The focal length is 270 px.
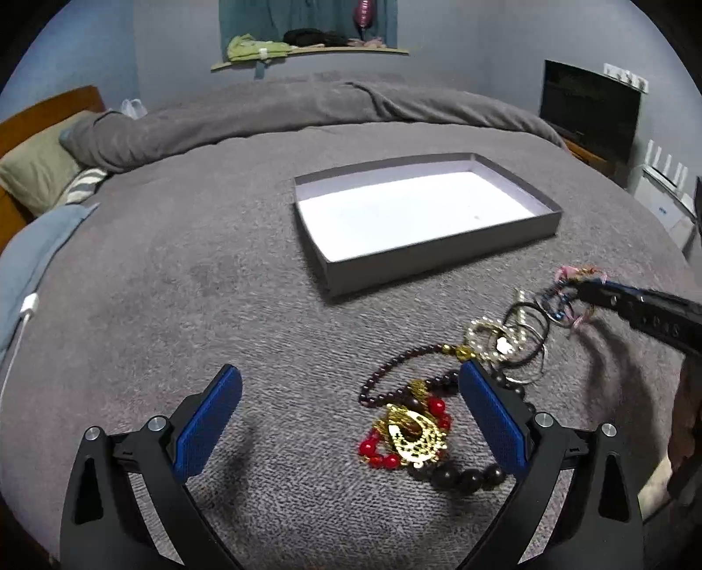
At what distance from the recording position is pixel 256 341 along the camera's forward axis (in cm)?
18.5

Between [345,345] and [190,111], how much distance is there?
40.26 inches

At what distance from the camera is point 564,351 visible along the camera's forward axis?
0.504 ft

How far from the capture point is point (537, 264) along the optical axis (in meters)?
0.227

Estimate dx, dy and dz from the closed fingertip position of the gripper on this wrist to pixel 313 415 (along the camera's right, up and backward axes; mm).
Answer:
(-21, -38, -12)

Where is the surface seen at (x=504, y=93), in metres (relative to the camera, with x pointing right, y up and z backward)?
(1.269, 1.624, -1.519)

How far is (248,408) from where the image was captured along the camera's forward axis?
0.472ft

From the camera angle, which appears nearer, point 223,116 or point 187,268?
point 187,268

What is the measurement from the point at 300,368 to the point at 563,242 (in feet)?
1.058

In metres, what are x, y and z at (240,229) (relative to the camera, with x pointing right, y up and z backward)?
(-0.132, 0.072, -0.297)

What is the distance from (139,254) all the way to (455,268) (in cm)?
37.9

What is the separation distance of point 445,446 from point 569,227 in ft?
1.120

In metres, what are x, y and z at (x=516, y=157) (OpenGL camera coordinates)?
(0.377, 0.301, -0.477)

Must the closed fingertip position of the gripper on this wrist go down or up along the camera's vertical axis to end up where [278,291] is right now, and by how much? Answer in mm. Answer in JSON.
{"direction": "up", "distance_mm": 33}

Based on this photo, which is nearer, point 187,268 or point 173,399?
point 173,399

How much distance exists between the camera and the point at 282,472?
0.116 metres

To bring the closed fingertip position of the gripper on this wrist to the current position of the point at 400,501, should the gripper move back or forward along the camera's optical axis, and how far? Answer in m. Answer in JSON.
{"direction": "back", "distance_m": 0.026}

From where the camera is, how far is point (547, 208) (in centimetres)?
26.7

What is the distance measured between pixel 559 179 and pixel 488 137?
26.5 cm

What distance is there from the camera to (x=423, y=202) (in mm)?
317

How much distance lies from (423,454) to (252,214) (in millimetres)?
315

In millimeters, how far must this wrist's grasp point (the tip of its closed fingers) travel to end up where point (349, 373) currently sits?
38

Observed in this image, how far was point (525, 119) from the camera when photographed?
667 millimetres

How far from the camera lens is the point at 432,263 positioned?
0.724ft

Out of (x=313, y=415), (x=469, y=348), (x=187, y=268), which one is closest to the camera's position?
(x=313, y=415)

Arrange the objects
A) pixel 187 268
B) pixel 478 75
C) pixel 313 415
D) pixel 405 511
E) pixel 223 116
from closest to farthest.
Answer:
pixel 405 511
pixel 313 415
pixel 187 268
pixel 223 116
pixel 478 75

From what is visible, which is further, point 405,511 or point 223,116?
point 223,116
